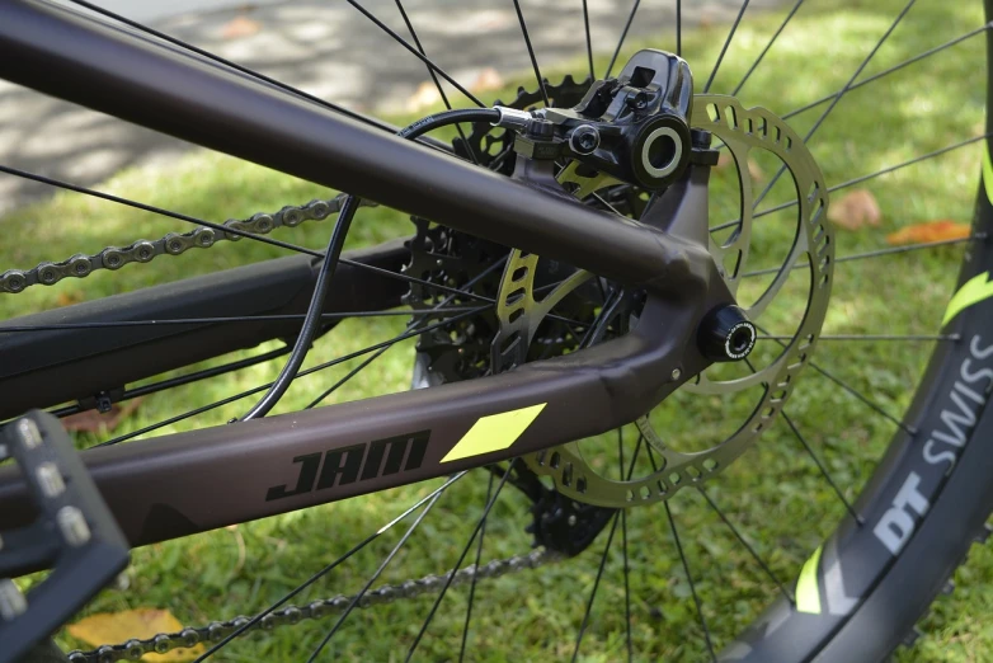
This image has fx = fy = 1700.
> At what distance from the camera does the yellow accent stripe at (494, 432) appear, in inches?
Roughly 26.2 inches from the viewpoint.
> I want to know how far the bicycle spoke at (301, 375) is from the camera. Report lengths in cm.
It's 74.1 centimeters away.
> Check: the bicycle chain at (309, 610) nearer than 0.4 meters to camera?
no
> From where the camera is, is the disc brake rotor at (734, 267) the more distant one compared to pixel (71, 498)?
yes
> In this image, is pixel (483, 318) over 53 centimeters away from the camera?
yes
